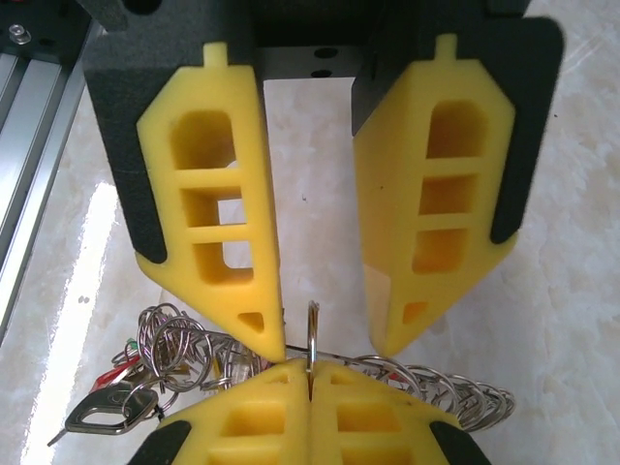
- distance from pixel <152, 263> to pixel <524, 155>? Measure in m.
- Roughly 0.073 meters
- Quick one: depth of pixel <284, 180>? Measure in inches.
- Roughly 11.7 inches
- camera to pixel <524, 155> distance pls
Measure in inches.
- Roughly 2.7 inches
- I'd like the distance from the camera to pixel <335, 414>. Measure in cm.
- Roughly 6.7 centimeters
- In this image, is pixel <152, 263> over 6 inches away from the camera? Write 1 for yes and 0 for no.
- 0
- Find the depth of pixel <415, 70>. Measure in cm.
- Roughly 6.3 centimeters
